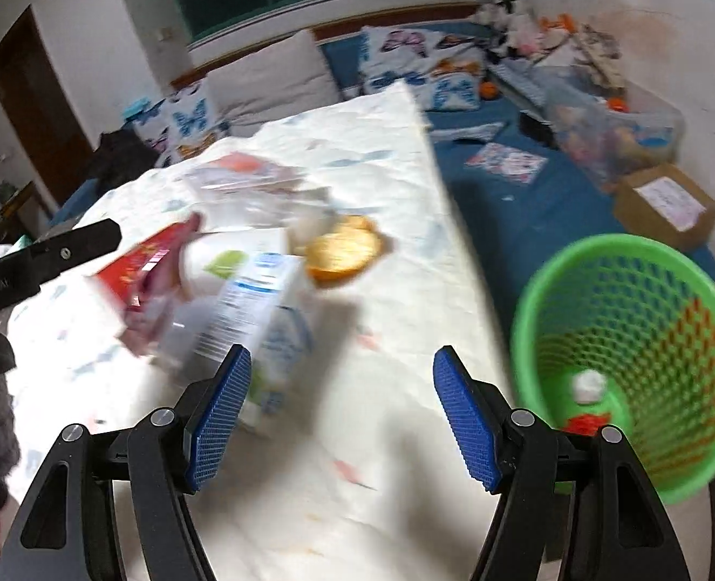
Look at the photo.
What's the distance to the spot at x=131, y=331 from the camera position? A rough figure will do.
About 200 mm

Looking at this photo, what's the depth of the spot at x=257, y=484? A rough figure will do.
About 176 mm

The spot at x=423, y=172 is less than 240 mm from camera, true? Reply YES or NO.
NO

At what distance from the camera does the spot at x=157, y=282 appear? A rough figure will do.
About 220 mm

Depth-wise, which is further back, the spot at x=243, y=213 or the spot at x=168, y=127?
The spot at x=168, y=127

